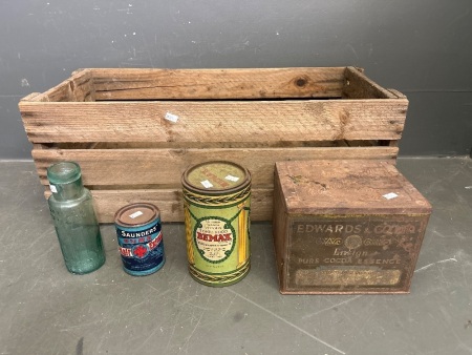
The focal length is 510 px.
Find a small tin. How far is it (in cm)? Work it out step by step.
Pixel: (217, 222)
Edges: (215, 162), (219, 286)
Size in the image = sqrt((219 - 215)^2 + (286 - 162)^2) = 124 px
True size: about 18.4 cm
Depth = focal length * true size / size in the image = 510 * 18.4 / 124 = 75.7 cm
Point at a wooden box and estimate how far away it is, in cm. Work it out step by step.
Pixel: (205, 127)
Edges: (28, 137), (403, 115)
Size in the image = sqrt((403 - 28)^2 + (137 - 115)^2) = 376 px
True size: about 63.1 cm
Depth = focal length * true size / size in the image = 510 * 63.1 / 376 = 85.6 cm
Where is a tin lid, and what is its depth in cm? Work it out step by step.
Pixel: (216, 176)
Edges: (181, 179), (250, 175)
Size in the image = sqrt((250 - 181)^2 + (179 - 175)^2) = 69 px
True size: about 10.3 cm
Depth = focal length * true size / size in the image = 510 * 10.3 / 69 = 76.1 cm
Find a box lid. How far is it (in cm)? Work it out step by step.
Pixel: (347, 188)
Edges: (276, 178), (427, 201)
Size in the image = sqrt((427 - 276)^2 + (201 - 178)^2) = 153 px
True size: about 22.6 cm
Depth = focal length * true size / size in the image = 510 * 22.6 / 153 = 75.3 cm
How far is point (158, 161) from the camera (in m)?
0.86
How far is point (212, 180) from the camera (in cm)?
75.7
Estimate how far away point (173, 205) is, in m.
0.90
